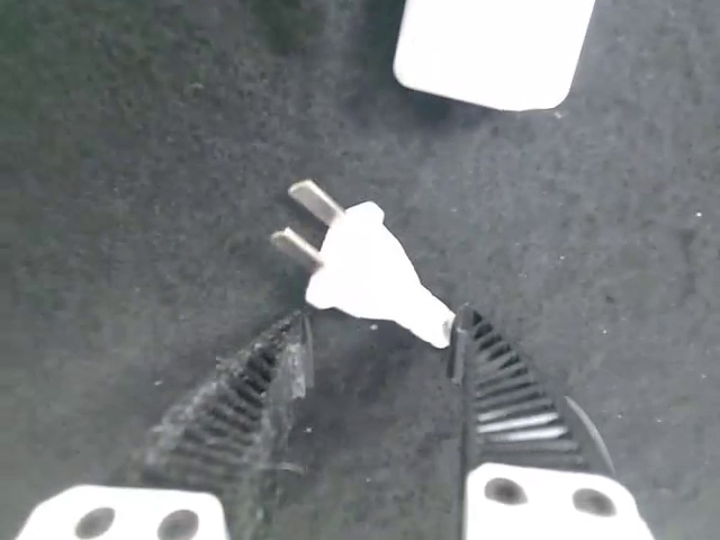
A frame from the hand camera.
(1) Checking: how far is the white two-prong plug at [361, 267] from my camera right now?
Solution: Roughly 4.4 inches.
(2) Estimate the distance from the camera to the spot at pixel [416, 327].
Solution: Roughly 4.9 inches.
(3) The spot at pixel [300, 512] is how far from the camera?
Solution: Roughly 5.6 inches.
